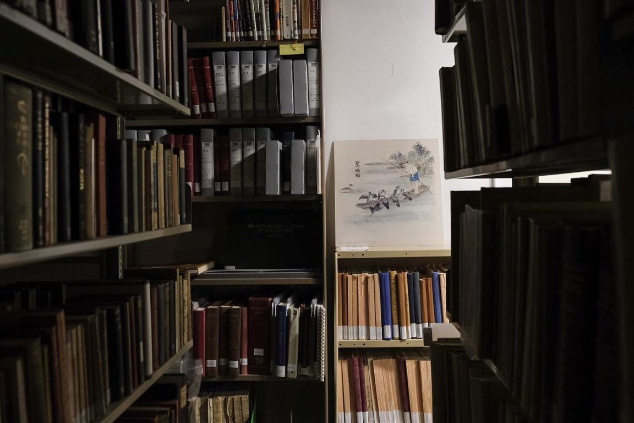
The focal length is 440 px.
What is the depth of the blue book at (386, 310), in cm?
216.4
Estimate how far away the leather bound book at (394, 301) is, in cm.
217.0
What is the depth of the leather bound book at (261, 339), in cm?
209.2
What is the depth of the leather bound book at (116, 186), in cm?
106.5
